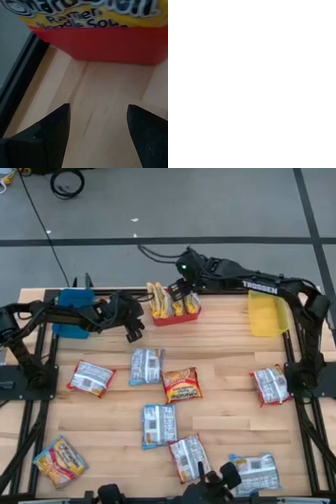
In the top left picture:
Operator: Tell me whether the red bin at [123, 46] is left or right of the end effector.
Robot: Right.
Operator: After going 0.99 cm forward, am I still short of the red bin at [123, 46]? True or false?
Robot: True.
